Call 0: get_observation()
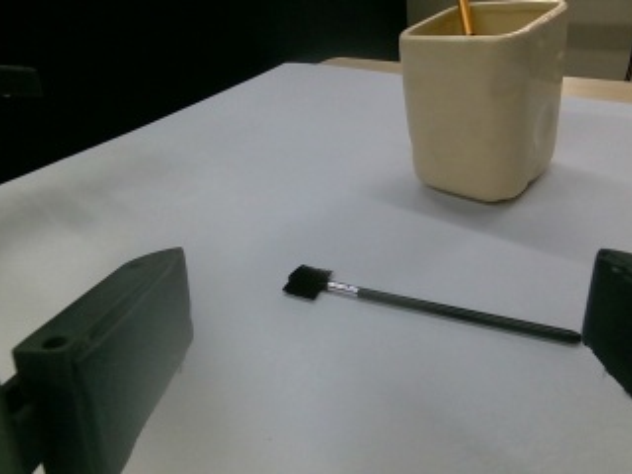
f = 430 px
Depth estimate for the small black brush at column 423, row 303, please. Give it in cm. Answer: Around 22.6 centimetres
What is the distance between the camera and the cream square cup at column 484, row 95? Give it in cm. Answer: Around 23.5 centimetres
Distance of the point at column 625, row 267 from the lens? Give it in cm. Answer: Around 7.8 centimetres
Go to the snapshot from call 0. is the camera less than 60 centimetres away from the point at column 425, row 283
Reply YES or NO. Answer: YES
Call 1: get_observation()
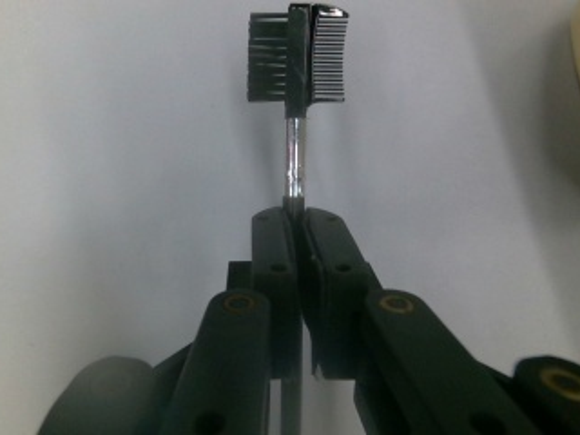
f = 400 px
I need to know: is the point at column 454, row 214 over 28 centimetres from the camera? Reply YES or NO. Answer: NO
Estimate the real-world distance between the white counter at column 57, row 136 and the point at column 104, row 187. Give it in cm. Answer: Around 2.5 centimetres
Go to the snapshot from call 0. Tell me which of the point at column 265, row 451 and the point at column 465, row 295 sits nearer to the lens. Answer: The point at column 265, row 451
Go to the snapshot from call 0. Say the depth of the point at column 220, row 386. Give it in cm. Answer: Around 22.1 centimetres
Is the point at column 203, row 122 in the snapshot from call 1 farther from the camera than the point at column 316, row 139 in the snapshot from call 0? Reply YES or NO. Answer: NO
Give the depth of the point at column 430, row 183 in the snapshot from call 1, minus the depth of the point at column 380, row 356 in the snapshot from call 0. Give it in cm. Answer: -7.7 centimetres
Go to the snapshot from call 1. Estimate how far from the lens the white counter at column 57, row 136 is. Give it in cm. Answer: Around 13.1 centimetres
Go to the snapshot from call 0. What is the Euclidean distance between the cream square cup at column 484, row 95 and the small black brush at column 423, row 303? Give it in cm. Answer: Around 12.1 centimetres
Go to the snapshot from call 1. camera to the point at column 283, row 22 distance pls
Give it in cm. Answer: Around 8.9 centimetres
